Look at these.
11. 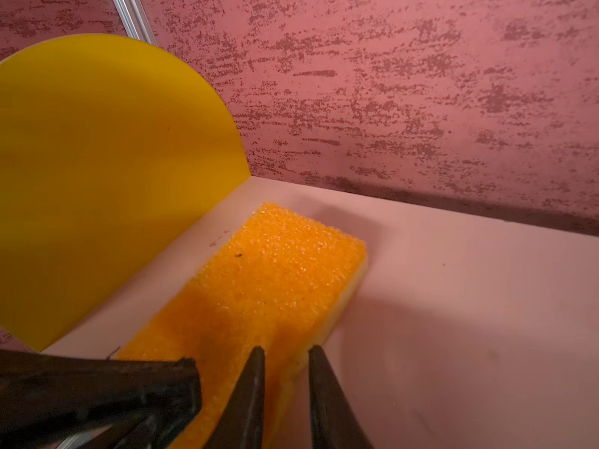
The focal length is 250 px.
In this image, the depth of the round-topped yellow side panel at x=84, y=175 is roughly 5.5 inches.
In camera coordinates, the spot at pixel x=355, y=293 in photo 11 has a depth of 5.6 inches.
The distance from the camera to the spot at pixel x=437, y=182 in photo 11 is 12.9 inches.
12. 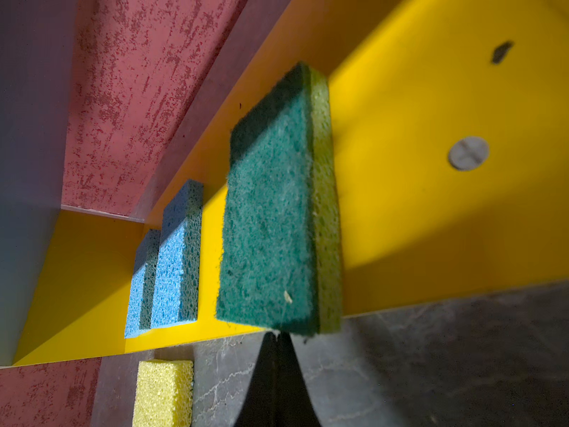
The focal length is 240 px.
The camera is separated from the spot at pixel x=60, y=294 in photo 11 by 5.5 inches.
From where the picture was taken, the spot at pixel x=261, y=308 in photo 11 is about 4.4 inches away.
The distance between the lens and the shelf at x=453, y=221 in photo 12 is 2.9 inches.
